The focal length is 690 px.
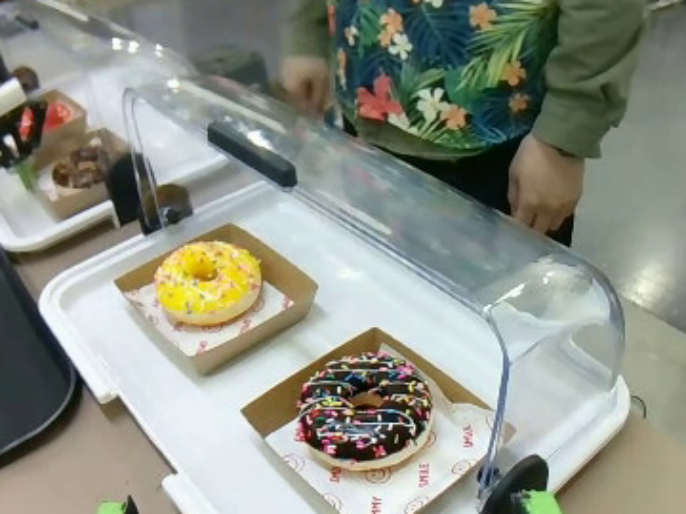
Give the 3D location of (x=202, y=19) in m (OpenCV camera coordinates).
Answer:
(-0.721, -1.218, 3.357)

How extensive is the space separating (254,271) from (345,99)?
37.7 centimetres

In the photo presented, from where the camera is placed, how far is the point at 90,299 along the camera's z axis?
0.620m

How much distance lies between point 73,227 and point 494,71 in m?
0.488

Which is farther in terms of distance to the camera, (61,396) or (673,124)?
(673,124)

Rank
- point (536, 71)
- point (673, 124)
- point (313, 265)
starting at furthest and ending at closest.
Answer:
point (673, 124), point (536, 71), point (313, 265)

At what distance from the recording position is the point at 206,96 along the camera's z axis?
0.526m

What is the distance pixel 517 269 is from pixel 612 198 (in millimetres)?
2029

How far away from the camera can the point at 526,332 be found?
0.335 metres

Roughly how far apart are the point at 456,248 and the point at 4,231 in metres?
0.555

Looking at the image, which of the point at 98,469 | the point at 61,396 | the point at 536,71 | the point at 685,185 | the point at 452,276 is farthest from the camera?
the point at 685,185

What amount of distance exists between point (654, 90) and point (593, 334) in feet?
9.549

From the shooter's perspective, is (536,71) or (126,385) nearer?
(126,385)

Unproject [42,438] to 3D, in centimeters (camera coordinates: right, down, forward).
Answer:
(-23.9, 14.1, 49.9)

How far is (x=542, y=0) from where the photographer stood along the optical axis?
0.676 meters

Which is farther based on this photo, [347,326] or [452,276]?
[347,326]

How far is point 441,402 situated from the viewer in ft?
1.573

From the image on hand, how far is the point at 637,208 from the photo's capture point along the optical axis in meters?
2.151

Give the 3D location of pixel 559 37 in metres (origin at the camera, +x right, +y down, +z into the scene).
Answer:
(0.222, -0.230, 0.668)

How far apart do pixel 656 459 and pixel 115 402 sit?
16.43 inches

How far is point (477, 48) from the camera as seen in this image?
0.726 metres

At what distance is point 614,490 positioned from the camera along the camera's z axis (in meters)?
0.429

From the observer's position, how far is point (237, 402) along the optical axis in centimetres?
51.5
